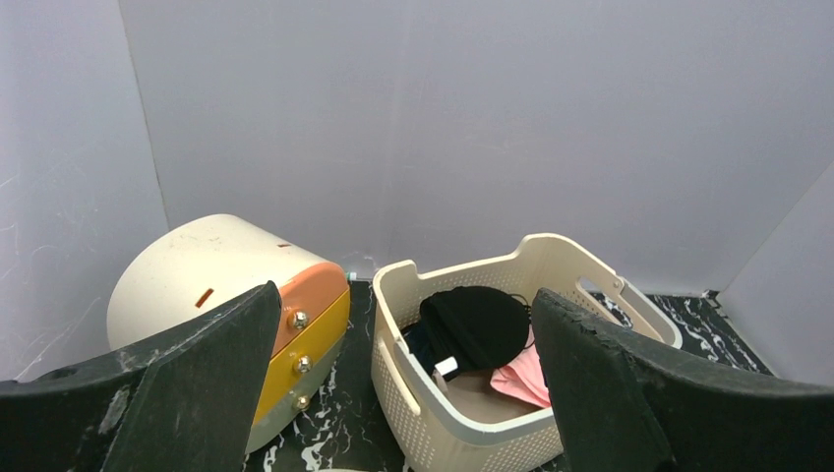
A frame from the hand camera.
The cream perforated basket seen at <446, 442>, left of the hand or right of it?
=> Right
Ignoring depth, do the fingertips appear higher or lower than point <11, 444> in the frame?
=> Higher
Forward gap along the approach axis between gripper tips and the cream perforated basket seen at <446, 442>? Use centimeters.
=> Approx. 3.9 centimetres
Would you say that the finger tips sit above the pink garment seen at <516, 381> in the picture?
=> Yes
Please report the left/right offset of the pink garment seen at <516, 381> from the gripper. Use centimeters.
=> Right by 13.8 centimetres
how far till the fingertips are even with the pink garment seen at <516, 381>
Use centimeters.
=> Approx. 13.0 centimetres
